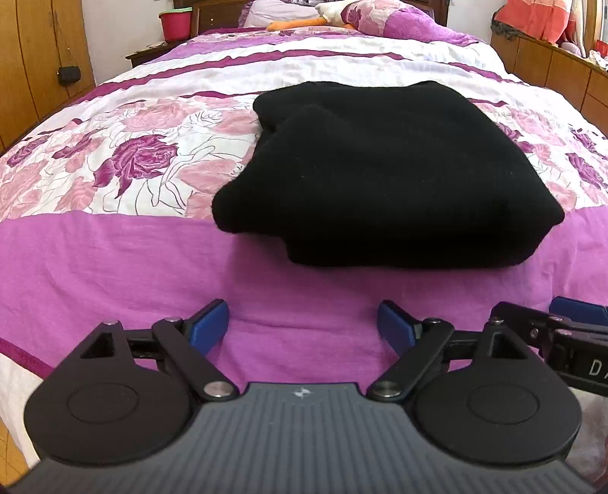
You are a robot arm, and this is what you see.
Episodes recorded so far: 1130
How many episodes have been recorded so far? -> So far, 1130 episodes have been recorded.
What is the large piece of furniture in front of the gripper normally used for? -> Sleeping on
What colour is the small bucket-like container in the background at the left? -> Red
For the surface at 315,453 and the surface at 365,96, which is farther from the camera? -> The surface at 365,96
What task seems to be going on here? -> Handling or folding fabric
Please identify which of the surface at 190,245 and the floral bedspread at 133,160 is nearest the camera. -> The surface at 190,245
